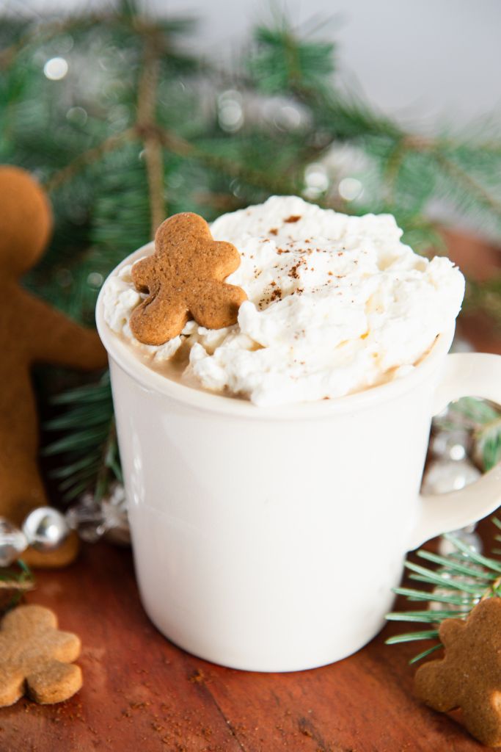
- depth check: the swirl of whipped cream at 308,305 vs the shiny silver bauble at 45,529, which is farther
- The shiny silver bauble
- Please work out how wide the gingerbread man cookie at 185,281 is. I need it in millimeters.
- Around 26 millimeters
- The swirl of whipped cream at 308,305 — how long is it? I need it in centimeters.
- Around 7.9 centimeters
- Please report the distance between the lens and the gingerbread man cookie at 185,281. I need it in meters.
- Around 0.296 meters
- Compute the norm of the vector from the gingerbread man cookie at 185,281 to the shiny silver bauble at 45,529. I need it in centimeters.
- Around 9.4 centimeters
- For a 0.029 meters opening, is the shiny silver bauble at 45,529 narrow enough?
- Yes
